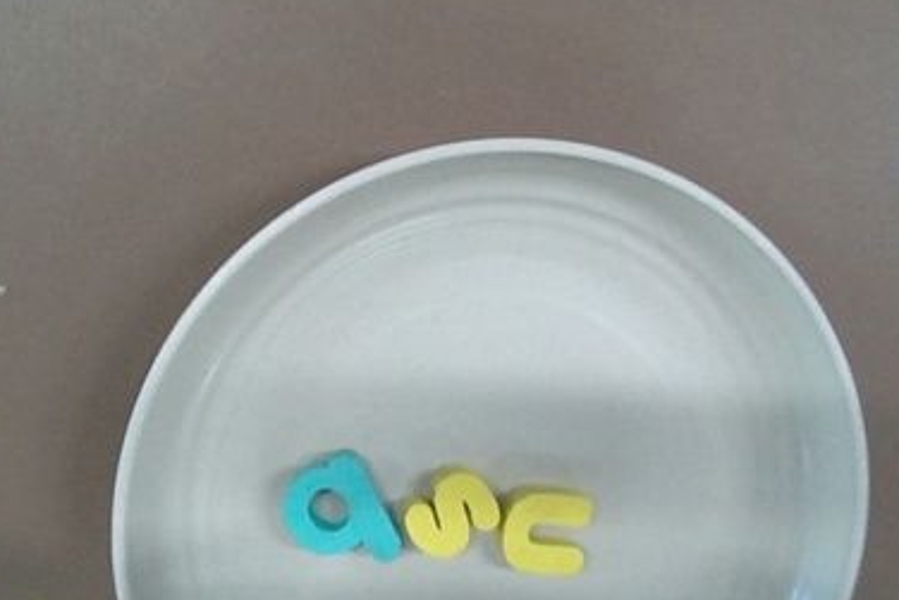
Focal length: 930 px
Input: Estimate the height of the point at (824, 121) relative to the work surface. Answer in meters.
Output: 0.000 m
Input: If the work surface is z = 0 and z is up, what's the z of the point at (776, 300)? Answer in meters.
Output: 0.021 m
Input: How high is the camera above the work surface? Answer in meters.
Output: 0.251 m
